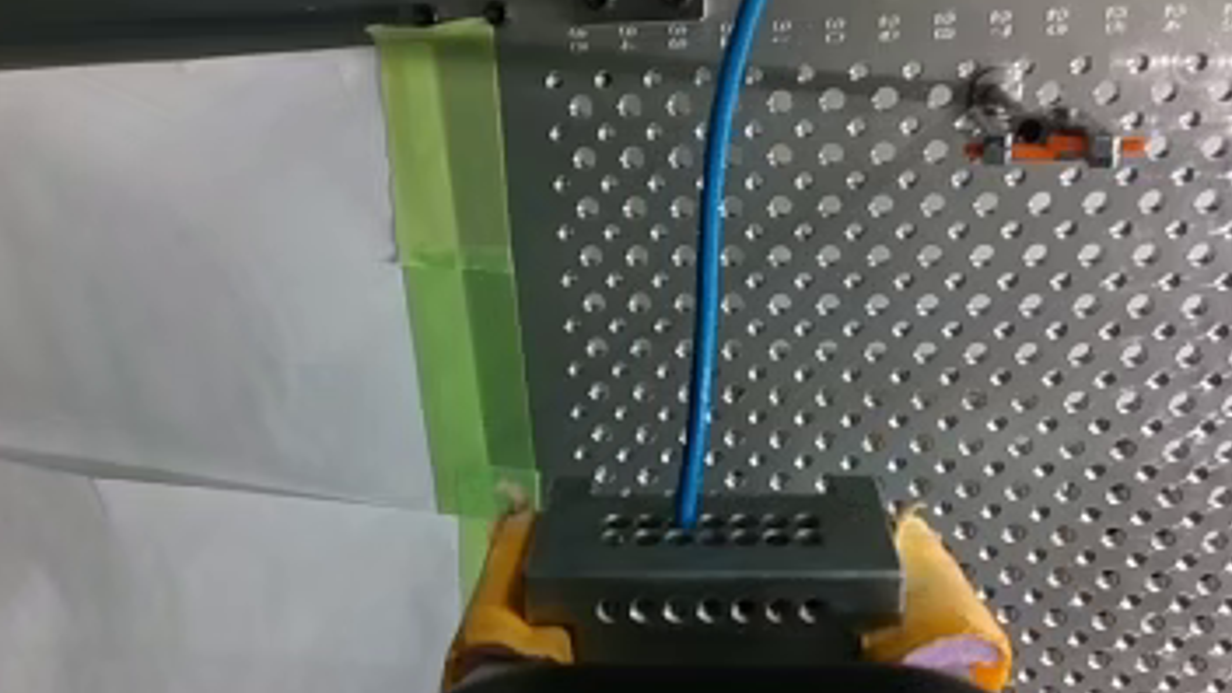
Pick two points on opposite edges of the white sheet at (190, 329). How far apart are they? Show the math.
Real size ~ 19.9 cm
Edge pixels: (190, 64), (190, 481)
Size in the image = 481 - 64 = 417 px
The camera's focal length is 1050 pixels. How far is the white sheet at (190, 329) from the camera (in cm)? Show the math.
Distance from the camera = focal length * real size / size in the image = 1050 * 19.9 / 417 = 50.1 cm
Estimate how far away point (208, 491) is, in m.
0.521
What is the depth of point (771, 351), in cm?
44.6
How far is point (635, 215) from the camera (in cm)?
43.4
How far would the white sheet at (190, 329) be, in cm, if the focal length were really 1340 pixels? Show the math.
Distance from the camera = focal length * real size / size in the image = 1340 * 19.9 / 417 = 63.9 cm
